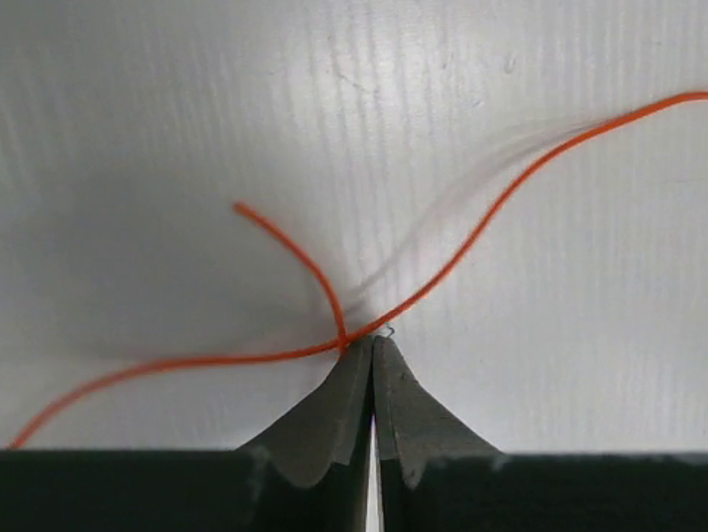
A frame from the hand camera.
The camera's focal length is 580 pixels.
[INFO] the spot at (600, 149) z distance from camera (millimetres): 143
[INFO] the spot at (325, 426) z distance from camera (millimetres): 86
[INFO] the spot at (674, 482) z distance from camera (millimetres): 30
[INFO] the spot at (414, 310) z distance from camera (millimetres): 147
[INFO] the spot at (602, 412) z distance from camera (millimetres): 173
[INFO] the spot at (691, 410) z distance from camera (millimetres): 181
